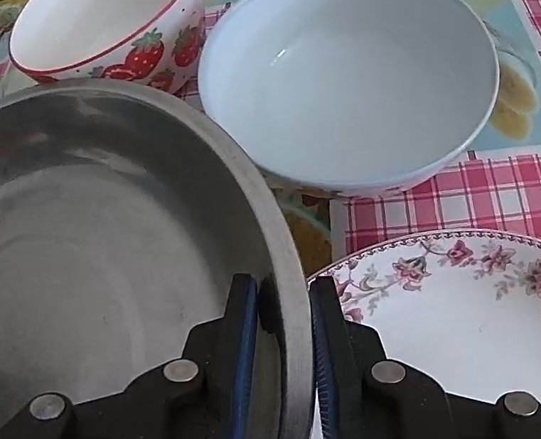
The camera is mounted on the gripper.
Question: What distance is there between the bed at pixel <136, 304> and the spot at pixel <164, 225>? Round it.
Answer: I can't spot any bed.

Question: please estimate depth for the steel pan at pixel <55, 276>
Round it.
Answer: Around 17 cm

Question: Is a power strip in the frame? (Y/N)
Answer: N

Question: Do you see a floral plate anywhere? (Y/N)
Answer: Y

